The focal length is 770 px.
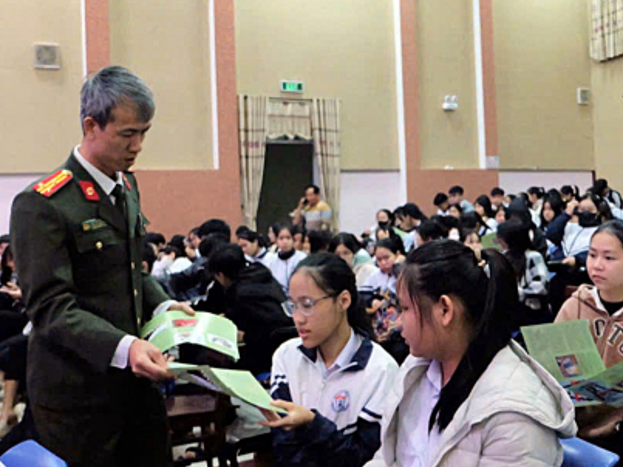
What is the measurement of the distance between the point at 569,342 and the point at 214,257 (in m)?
2.65

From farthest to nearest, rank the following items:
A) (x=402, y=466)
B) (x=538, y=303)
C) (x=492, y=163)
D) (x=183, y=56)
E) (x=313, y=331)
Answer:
(x=492, y=163), (x=183, y=56), (x=538, y=303), (x=313, y=331), (x=402, y=466)

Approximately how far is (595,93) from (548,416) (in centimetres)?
1354

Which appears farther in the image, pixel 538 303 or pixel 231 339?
pixel 538 303

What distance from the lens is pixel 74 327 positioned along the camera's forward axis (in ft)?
6.00

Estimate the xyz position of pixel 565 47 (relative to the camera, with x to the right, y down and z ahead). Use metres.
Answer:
(4.55, -3.34, 13.62)

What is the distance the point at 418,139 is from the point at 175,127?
3934mm

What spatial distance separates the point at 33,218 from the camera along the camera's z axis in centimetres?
188

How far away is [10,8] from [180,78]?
226 cm

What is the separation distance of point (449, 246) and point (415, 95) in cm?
1080

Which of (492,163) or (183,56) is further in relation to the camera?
(492,163)

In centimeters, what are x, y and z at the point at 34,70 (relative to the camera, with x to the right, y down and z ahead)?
(-349, -206, 981)

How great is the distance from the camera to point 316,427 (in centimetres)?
206

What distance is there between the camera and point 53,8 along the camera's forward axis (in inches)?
392

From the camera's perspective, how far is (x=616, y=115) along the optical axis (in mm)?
13442

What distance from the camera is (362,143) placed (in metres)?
12.0

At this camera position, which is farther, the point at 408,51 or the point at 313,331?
the point at 408,51

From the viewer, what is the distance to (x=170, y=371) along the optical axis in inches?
68.2

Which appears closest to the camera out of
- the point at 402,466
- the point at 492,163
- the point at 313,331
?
the point at 402,466

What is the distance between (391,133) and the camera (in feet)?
40.1

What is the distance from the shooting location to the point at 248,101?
11.0 m

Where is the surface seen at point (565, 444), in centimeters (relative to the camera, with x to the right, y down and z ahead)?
(62, 51, 184)

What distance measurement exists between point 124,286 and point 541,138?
12.5 meters
